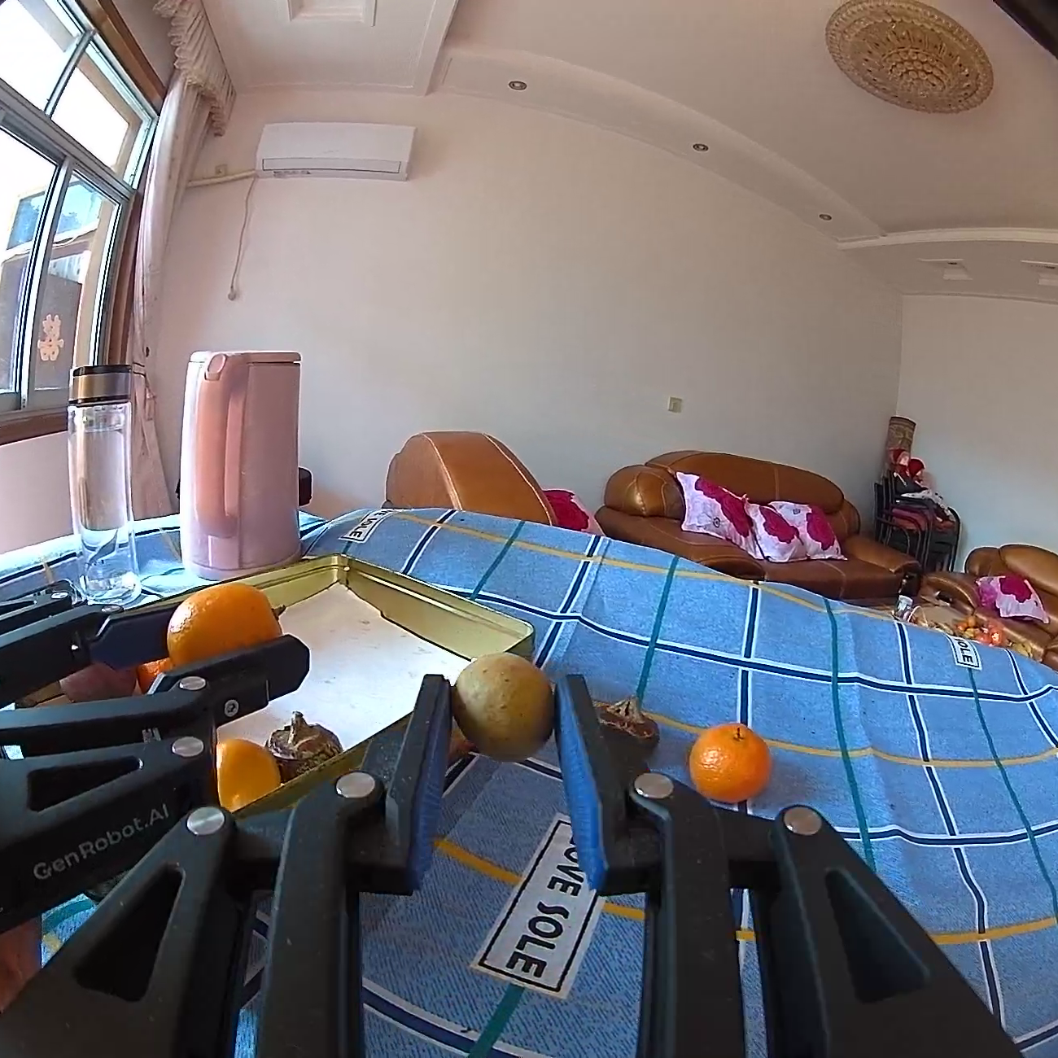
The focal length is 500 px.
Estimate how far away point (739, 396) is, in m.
2.83
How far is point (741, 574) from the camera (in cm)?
207.2
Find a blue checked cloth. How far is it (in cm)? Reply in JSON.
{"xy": [859, 717], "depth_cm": 28.4}
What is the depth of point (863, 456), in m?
3.24
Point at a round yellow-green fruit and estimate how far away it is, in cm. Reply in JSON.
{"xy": [503, 717], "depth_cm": 10.9}
